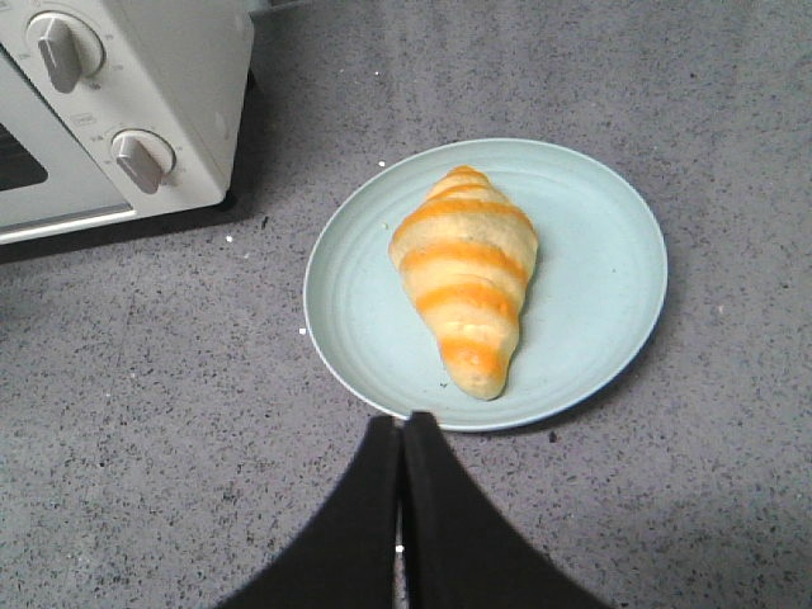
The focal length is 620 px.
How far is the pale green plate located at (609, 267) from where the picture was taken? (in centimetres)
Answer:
The depth is 35.5 centimetres.
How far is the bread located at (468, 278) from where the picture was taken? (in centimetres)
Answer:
The depth is 32.4 centimetres.
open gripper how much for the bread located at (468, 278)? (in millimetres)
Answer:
I'd put it at 78 millimetres.
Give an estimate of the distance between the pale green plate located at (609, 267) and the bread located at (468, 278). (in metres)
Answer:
Roughly 0.088 metres in a straight line.
